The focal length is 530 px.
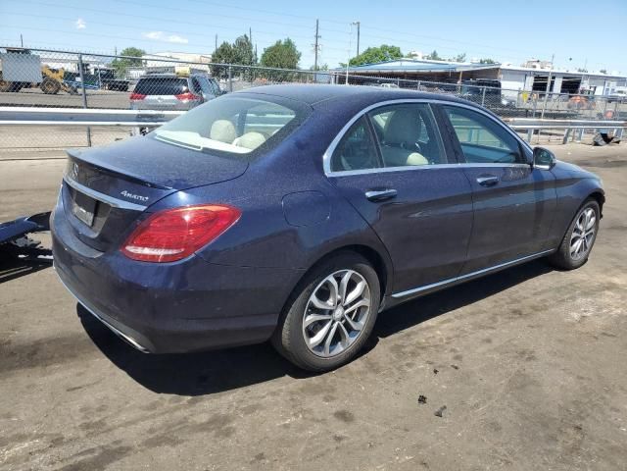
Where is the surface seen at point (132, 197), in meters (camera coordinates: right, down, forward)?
(-0.89, -0.19, 2.62)

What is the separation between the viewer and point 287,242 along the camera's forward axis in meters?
2.76

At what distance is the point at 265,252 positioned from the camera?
2688 millimetres

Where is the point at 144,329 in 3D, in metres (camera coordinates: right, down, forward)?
(-0.82, 0.45, 2.56)

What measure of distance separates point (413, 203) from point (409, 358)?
3.31 feet

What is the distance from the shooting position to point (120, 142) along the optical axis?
349 centimetres

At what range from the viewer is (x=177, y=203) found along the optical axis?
2527mm

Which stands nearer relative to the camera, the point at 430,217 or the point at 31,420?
the point at 31,420

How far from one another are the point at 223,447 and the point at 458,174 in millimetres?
2426

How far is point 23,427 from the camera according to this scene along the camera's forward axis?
8.47 feet

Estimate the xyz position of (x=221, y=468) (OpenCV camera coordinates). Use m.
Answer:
(-0.41, 1.05, 2.38)

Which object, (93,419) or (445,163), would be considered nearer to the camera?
(93,419)

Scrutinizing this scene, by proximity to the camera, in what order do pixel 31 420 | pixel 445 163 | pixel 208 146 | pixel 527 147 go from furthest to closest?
pixel 527 147
pixel 445 163
pixel 208 146
pixel 31 420

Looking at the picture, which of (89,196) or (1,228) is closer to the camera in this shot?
(89,196)

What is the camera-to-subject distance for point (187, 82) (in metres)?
13.2

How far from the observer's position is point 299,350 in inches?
118

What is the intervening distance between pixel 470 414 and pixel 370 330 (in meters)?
0.80

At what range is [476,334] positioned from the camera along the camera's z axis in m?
3.88

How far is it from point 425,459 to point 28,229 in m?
3.60

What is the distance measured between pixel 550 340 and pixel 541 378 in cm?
61

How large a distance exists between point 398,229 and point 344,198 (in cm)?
50

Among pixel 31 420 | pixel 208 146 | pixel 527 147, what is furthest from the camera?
pixel 527 147

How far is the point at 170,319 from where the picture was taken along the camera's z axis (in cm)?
254
